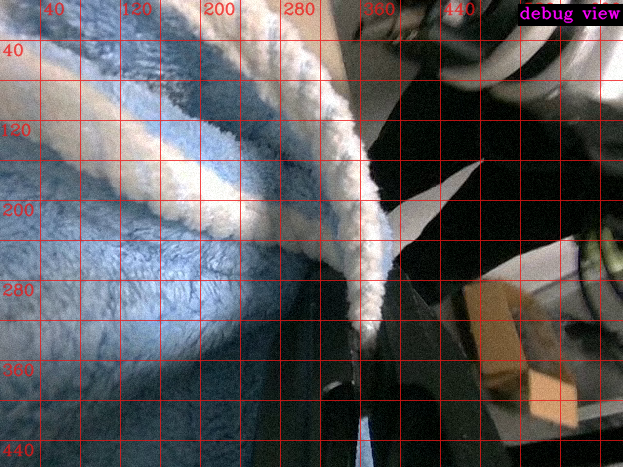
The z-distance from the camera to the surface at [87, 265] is 6.8 cm.
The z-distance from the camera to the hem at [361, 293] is 6.7 cm.
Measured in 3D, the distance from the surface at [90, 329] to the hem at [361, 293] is 4.7 cm.
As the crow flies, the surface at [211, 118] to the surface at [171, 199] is 2.4 cm.
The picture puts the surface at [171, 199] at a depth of 6.7 cm.
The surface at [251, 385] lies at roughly 8.0 cm from the camera.
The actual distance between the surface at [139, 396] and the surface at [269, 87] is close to 6.3 cm.
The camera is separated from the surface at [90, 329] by 6.5 cm.
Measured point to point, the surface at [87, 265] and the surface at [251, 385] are 4.0 cm apart.
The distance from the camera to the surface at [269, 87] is 7.2 cm.
